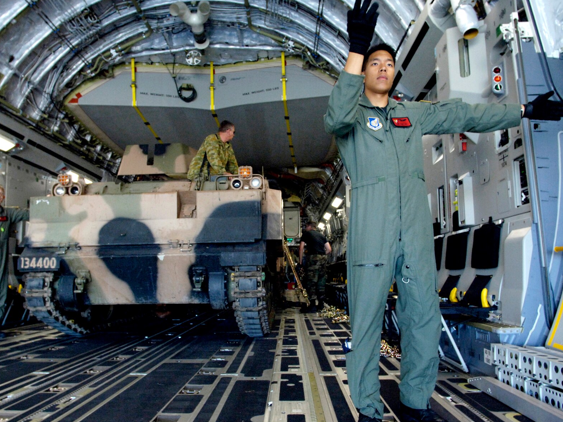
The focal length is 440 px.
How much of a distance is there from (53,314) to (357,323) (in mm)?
3715

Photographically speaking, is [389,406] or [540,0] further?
[540,0]

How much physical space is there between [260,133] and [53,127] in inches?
156

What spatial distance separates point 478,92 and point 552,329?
6.12 ft

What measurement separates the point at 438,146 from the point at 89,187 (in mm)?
3936

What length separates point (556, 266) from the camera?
9.21 ft

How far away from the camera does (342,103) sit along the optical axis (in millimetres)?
2084

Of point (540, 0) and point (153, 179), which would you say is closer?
point (540, 0)

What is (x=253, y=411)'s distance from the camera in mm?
2361

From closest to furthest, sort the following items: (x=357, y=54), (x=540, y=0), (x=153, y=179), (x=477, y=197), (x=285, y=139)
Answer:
(x=357, y=54), (x=540, y=0), (x=477, y=197), (x=153, y=179), (x=285, y=139)

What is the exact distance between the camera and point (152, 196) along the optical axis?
4.50 meters

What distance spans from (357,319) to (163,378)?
168cm

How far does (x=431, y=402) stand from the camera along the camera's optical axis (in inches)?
98.7

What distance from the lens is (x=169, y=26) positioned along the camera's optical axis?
717 cm

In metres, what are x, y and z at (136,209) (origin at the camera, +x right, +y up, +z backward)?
(-1.48, 0.01, -4.47)

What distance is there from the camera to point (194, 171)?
528 centimetres

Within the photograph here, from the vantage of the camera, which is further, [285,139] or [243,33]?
[285,139]

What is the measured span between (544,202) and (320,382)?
1824mm

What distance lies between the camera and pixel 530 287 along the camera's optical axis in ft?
9.23

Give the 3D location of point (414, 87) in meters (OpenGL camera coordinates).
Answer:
(1.62, 1.50, -5.49)

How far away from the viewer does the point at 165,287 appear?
4.56m

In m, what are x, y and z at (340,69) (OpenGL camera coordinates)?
(0.92, 2.24, -7.08)

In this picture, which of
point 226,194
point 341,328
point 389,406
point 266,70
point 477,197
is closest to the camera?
point 389,406
